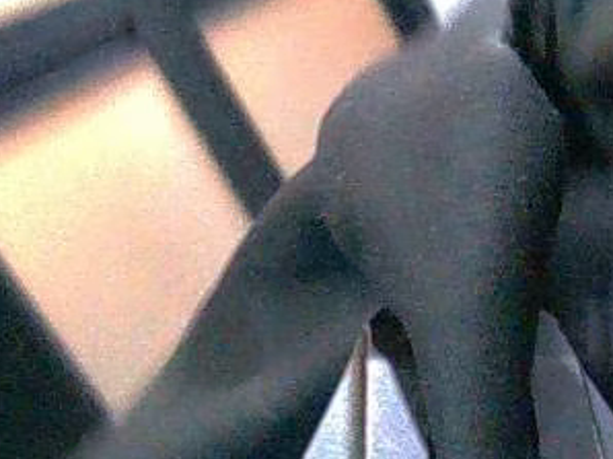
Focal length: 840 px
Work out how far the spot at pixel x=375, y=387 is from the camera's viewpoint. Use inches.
3.0 inches

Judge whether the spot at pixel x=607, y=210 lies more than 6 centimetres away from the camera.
Yes

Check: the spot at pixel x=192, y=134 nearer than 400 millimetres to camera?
No

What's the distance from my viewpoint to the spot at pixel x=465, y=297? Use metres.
0.078 metres

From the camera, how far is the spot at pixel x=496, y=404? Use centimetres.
7.4 centimetres

